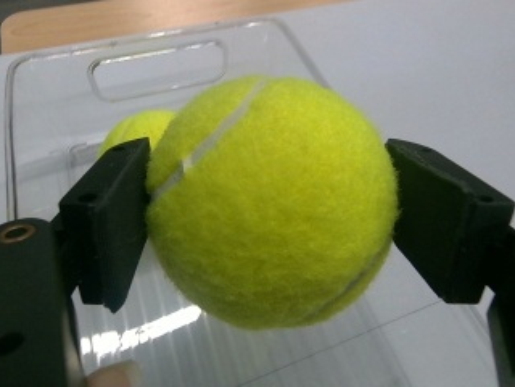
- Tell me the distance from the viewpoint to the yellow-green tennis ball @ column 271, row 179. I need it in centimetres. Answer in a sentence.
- In this image, the depth of the yellow-green tennis ball @ column 271, row 179 is roughly 7.9 cm.
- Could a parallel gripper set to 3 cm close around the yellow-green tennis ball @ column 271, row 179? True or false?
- false
